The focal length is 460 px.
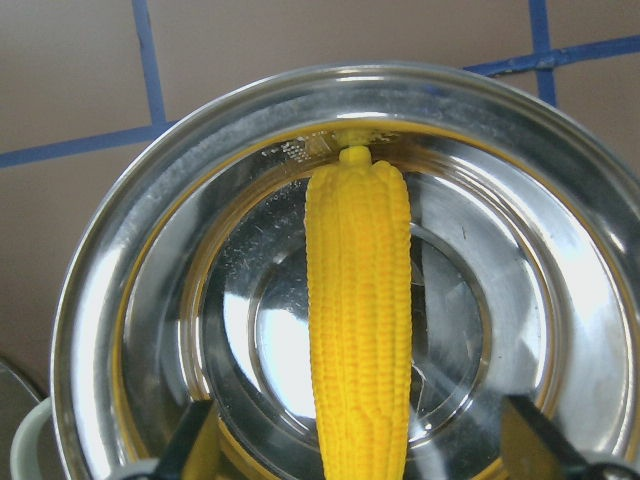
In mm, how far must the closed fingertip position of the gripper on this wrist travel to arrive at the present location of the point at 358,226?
78

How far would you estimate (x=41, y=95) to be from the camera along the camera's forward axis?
0.998ft

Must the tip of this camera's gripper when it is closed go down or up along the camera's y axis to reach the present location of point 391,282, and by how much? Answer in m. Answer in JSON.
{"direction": "up", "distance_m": 0.039}

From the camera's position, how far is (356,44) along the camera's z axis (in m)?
0.281

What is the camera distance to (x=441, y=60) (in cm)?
27.7

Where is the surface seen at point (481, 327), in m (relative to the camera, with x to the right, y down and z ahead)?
(0.085, 0.046, 0.248)

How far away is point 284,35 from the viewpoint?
0.285 m

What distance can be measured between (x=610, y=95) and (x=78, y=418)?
0.317 meters

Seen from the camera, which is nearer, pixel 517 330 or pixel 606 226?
pixel 606 226

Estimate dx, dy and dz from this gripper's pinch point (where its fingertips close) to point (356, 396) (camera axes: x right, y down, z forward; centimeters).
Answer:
(0.4, 1.2, 5.0)

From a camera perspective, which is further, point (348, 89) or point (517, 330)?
point (517, 330)

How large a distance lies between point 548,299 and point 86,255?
0.651 feet

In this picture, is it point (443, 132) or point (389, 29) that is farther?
point (389, 29)

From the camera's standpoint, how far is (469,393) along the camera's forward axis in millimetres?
251

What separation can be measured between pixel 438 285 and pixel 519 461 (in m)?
0.130

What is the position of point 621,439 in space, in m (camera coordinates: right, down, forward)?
(0.112, 0.074, 0.171)

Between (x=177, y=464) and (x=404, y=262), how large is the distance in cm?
13.0

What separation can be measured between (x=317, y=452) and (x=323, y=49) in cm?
23.8

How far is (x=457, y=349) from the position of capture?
256mm

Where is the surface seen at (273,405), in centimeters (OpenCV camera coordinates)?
(-2.8, 9.5, 26.9)

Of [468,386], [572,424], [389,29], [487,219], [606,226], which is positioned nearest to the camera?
[606,226]

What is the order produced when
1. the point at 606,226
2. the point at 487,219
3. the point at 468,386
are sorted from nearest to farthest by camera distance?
the point at 606,226, the point at 487,219, the point at 468,386

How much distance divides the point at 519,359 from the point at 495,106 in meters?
0.132

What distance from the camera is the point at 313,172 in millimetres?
226

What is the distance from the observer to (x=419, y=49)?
27.8 centimetres

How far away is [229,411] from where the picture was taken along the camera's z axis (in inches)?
10.14

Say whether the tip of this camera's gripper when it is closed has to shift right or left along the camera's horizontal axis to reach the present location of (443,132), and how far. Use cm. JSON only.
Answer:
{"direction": "right", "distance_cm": 3.1}
